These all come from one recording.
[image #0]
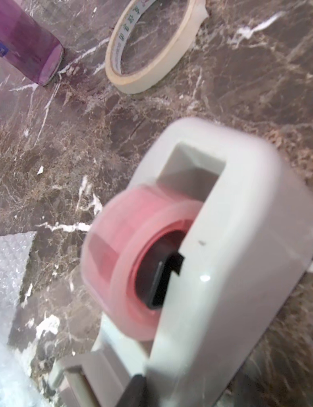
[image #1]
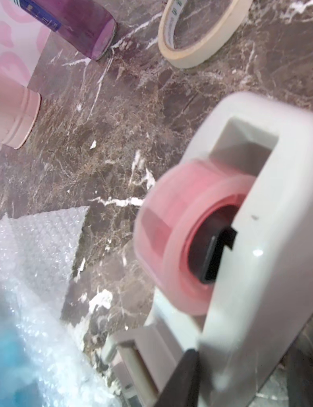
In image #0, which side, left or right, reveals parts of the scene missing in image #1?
Right
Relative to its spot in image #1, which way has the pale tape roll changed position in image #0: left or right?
Left
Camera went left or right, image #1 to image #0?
Right
